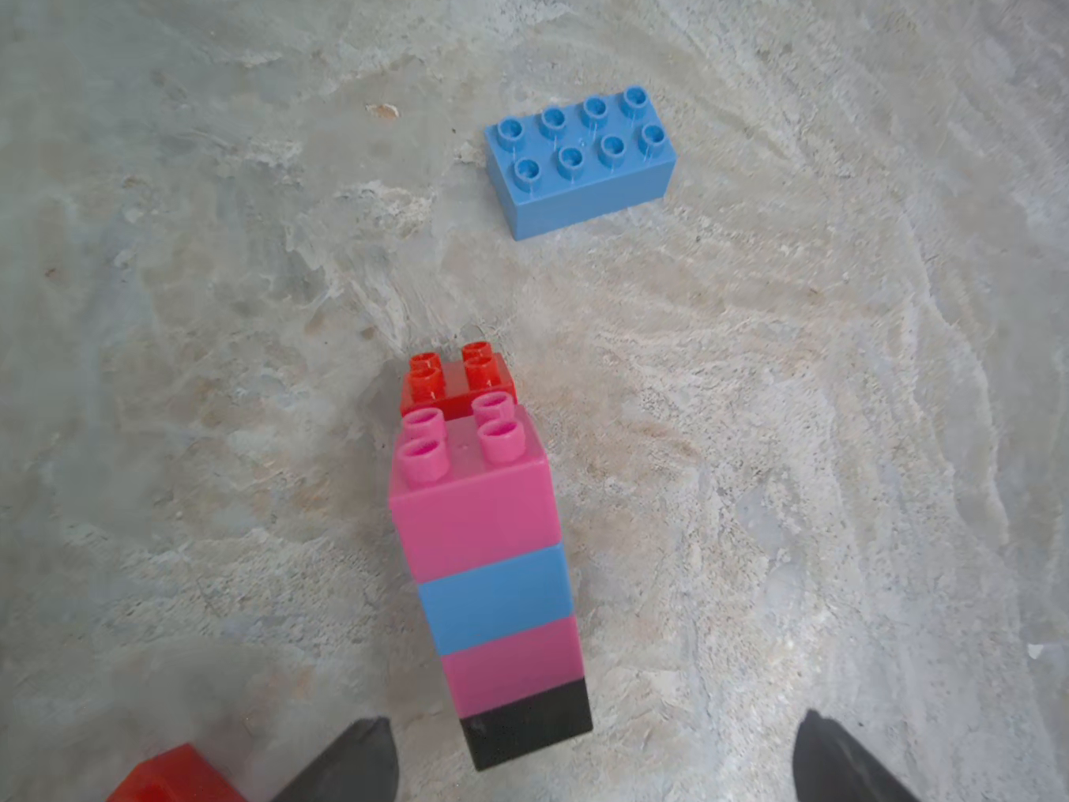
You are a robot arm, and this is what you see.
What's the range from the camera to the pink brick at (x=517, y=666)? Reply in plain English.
Relative to the camera, the pink brick at (x=517, y=666) sits at a depth of 0.120 metres.
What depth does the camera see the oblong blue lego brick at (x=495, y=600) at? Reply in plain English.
The camera sees the oblong blue lego brick at (x=495, y=600) at a depth of 0.112 metres.
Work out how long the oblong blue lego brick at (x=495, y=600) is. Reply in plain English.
The maximum extent of the oblong blue lego brick at (x=495, y=600) is roughly 0.030 metres.
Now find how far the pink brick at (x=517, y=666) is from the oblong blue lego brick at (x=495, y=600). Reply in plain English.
The oblong blue lego brick at (x=495, y=600) and the pink brick at (x=517, y=666) are 0.018 metres apart.
